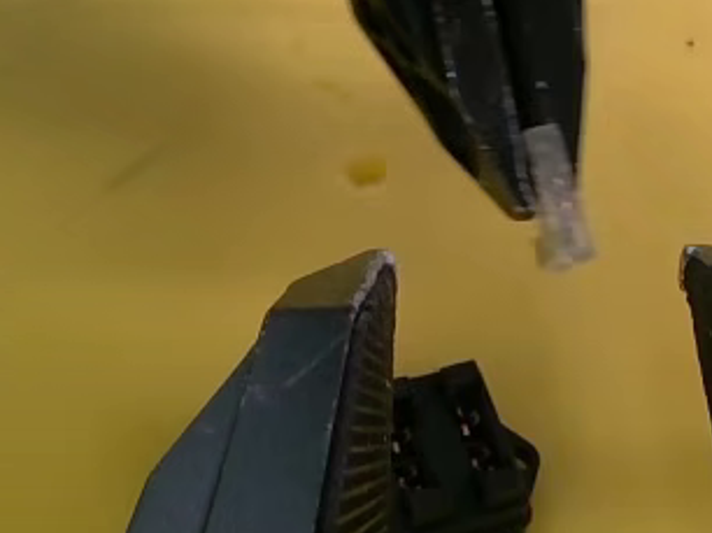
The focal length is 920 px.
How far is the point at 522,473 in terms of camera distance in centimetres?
20.3

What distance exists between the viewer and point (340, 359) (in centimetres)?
7.4

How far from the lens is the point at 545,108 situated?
0.379ft

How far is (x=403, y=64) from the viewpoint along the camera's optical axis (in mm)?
121

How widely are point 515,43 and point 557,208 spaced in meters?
0.023

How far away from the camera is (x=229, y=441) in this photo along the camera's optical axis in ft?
0.228

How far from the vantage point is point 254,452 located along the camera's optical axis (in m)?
0.068

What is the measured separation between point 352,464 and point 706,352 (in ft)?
0.154

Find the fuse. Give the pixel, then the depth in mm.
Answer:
(564, 224), 113 mm

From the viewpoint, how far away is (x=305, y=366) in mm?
74

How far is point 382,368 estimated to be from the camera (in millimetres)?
89

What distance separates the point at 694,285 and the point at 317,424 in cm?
5.1

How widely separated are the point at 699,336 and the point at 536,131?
0.110ft

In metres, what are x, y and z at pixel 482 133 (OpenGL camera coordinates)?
(0.016, 0.017, -0.113)

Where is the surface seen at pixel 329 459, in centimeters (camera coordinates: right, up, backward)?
(-0.2, -1.4, -6.6)
